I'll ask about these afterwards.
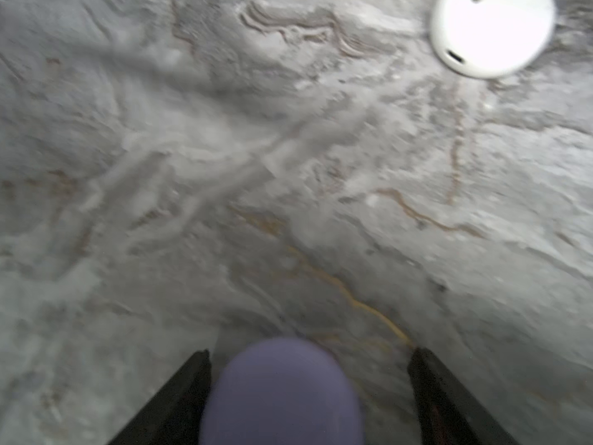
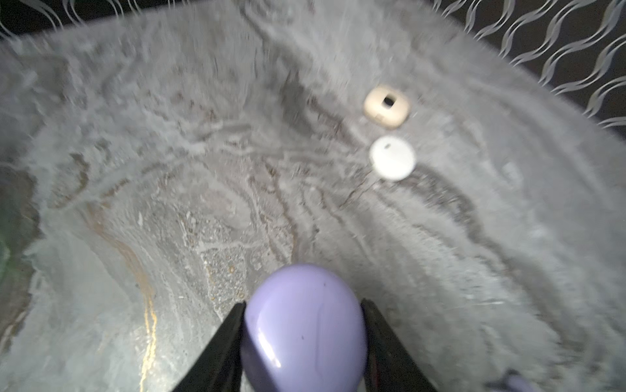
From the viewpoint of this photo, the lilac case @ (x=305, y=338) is 75 millimetres away.
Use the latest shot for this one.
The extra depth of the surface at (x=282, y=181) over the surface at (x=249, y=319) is 141 millimetres.
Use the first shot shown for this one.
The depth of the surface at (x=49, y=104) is 147 millimetres.
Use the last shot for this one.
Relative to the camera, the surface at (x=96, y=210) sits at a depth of 185 millimetres.
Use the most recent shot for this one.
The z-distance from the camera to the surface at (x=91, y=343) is 148 millimetres.
